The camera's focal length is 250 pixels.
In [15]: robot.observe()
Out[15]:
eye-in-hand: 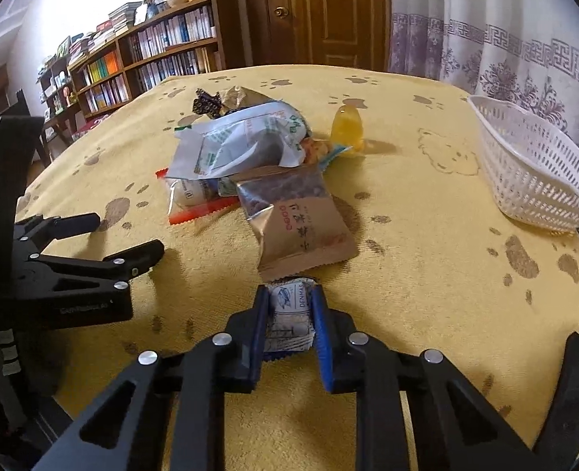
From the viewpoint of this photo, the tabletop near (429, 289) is 13 cm away.
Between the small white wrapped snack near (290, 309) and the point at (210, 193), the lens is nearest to the small white wrapped snack near (290, 309).
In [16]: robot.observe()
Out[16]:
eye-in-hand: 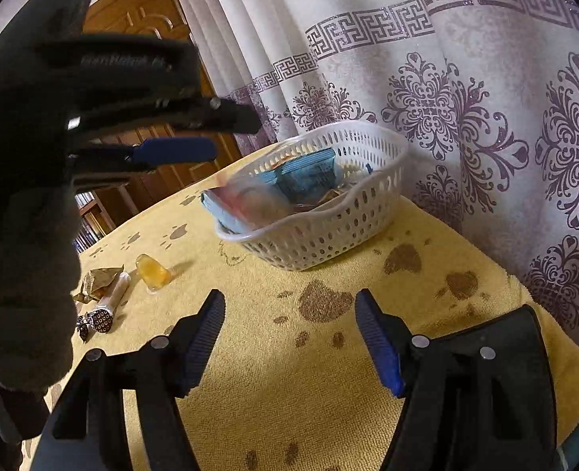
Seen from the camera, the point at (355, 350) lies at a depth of 14 cm.
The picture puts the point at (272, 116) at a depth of 70 cm.
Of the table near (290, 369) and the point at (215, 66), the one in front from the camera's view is the table near (290, 369).
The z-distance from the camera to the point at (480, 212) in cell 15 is 17 cm.
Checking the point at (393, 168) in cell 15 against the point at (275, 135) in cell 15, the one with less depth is the point at (275, 135) in cell 15.
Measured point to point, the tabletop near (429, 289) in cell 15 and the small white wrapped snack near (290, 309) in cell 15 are 9 cm apart.
